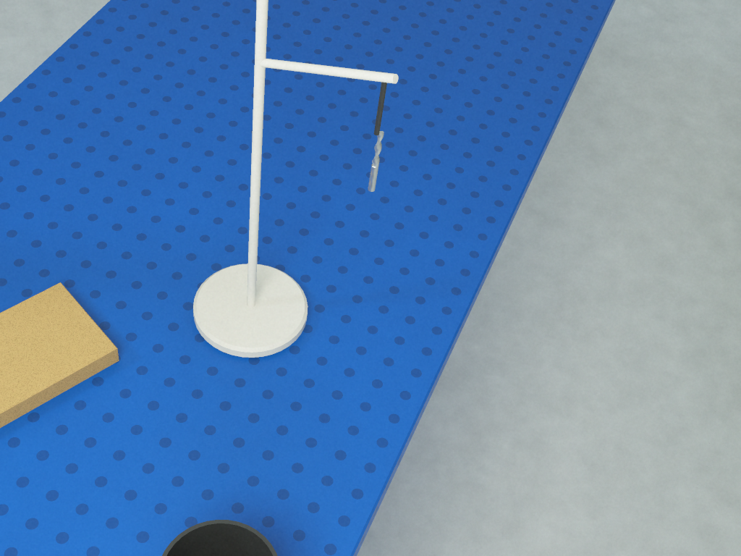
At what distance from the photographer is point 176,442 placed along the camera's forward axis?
2.920 ft

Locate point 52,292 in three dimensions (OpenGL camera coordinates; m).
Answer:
(-0.292, -0.013, -0.955)

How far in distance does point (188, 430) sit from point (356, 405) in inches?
5.92

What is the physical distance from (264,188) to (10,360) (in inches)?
12.89

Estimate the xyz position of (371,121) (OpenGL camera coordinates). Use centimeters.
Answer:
(0.1, 17.9, -119.0)

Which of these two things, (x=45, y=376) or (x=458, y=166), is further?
(x=458, y=166)

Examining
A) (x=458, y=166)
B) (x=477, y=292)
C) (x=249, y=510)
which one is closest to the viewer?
(x=249, y=510)

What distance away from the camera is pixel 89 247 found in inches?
40.21

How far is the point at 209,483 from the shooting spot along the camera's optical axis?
2.850 feet

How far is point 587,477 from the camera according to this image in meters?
1.642

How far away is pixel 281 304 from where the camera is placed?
3.226 feet

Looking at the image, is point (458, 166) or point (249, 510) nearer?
point (249, 510)

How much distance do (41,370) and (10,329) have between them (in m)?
0.055

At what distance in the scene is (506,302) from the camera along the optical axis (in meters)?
1.861

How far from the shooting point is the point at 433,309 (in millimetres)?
1018

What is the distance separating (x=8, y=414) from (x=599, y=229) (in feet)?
4.503

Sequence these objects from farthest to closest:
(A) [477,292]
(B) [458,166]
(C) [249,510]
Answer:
(B) [458,166], (A) [477,292], (C) [249,510]

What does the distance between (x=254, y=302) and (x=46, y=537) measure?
0.915 feet

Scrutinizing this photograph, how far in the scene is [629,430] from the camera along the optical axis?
1.709 metres

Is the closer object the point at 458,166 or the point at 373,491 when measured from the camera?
the point at 373,491

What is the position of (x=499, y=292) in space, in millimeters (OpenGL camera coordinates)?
(233, -27, -1874)

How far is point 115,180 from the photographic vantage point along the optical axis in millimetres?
1084

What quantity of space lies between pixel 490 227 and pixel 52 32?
57.05 inches
